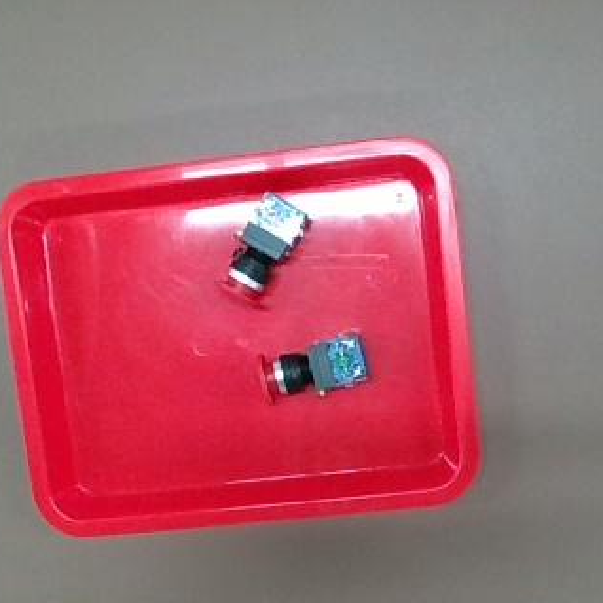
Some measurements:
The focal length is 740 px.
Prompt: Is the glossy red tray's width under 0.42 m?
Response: yes

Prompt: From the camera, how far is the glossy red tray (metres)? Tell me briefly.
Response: 0.555 m from the camera.

